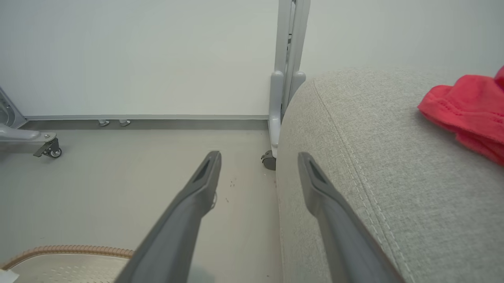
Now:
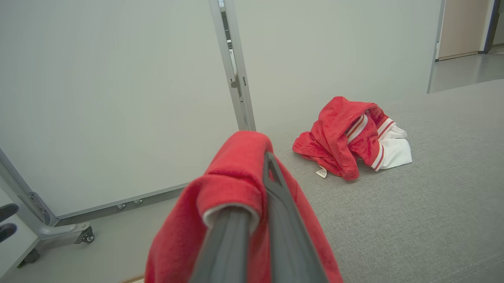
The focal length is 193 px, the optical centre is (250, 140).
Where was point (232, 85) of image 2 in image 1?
out of view
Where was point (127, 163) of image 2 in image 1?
[108, 67]
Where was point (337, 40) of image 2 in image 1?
out of view
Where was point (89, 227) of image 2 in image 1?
[55, 139]
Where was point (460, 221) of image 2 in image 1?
out of view
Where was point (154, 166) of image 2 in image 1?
[144, 80]
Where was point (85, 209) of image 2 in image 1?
[57, 115]
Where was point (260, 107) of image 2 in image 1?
[319, 27]
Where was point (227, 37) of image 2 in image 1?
out of view
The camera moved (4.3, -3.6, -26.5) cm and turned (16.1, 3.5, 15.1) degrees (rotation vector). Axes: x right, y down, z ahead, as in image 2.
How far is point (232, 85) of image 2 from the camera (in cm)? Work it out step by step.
Match in image 1: out of view, so can't triangulate
Depth by eye ≈ 80.9 cm
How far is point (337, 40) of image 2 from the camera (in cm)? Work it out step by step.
Match in image 1: out of view, so can't triangulate
Depth by eye ≈ 80.7 cm
